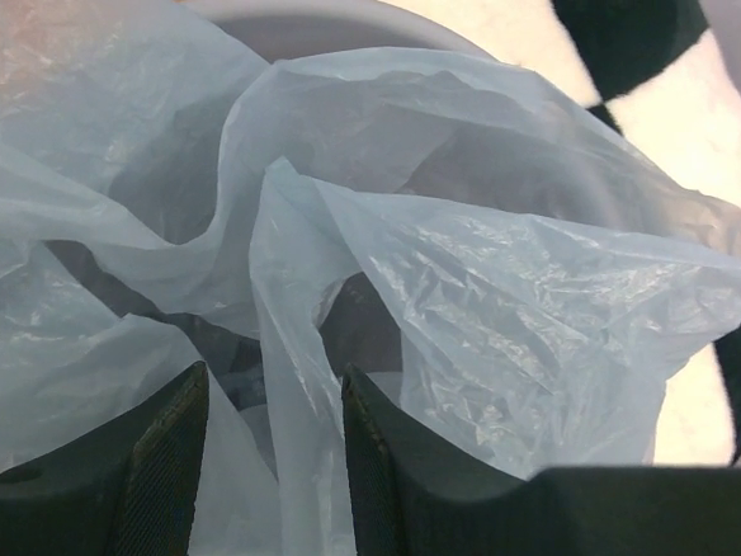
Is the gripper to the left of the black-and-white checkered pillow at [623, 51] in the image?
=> Yes.
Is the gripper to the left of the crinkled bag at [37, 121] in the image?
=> No.
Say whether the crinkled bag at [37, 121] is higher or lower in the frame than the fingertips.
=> Higher.
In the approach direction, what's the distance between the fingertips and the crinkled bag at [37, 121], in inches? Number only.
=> 0.8
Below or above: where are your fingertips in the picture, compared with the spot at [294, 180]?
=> Below.
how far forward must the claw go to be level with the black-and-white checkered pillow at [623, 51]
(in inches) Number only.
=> 8.7
